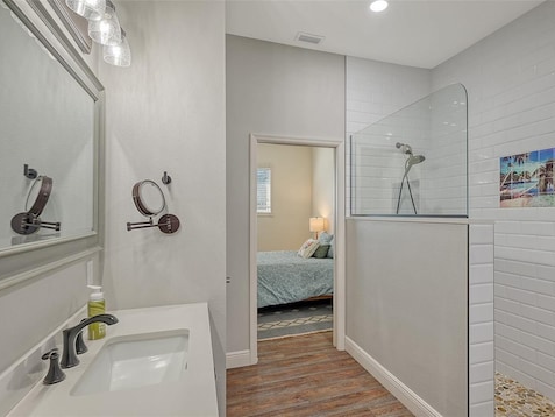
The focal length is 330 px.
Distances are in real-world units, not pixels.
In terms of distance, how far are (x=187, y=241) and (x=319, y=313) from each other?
9.07 feet

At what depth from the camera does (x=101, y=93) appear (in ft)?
6.04

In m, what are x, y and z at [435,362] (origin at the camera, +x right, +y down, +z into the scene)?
(0.98, 0.95, 1.92)

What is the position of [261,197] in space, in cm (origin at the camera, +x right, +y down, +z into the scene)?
(-30, -22, 666)

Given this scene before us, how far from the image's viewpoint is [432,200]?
2.20 metres

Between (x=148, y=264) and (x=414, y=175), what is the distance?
6.36ft

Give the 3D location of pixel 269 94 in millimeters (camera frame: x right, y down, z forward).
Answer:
(-63, -1064, 3080)

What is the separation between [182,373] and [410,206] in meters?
1.93

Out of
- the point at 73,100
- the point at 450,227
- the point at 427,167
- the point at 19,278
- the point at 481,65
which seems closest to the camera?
the point at 19,278

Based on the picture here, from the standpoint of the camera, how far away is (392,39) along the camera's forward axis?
9.51 ft

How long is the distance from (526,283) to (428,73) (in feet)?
7.90

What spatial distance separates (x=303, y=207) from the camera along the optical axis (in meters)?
6.77

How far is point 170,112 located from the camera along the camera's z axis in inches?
77.4

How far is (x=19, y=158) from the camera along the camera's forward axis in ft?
3.47

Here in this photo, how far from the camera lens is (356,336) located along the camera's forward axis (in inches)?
118

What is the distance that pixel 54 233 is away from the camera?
1268 mm

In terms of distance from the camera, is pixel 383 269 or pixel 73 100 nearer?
pixel 73 100

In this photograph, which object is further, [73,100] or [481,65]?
[481,65]

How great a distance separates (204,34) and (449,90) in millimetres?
1623

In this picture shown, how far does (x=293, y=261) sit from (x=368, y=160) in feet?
6.80

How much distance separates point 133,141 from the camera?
6.29ft

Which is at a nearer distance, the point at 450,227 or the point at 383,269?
the point at 450,227

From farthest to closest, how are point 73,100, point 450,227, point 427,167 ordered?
point 427,167 → point 450,227 → point 73,100
